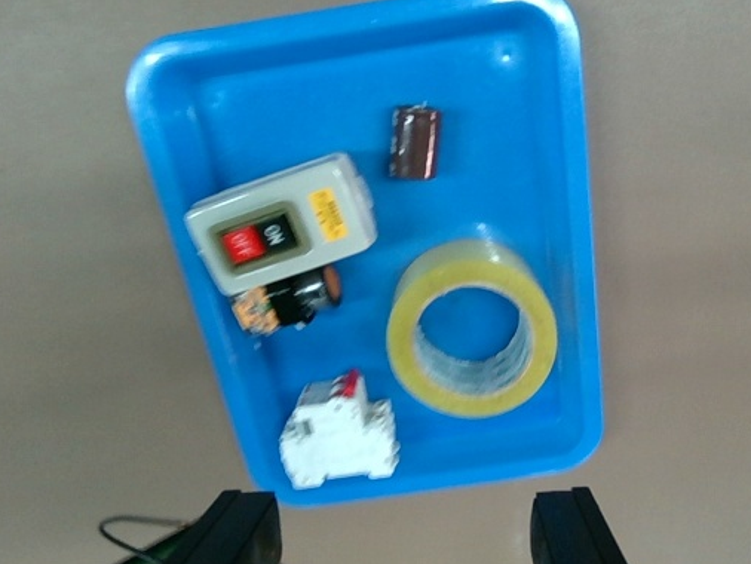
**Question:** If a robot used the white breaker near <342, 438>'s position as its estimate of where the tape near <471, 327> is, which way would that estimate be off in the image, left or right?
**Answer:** left

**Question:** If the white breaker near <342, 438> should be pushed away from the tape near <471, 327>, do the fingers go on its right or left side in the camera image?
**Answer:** right

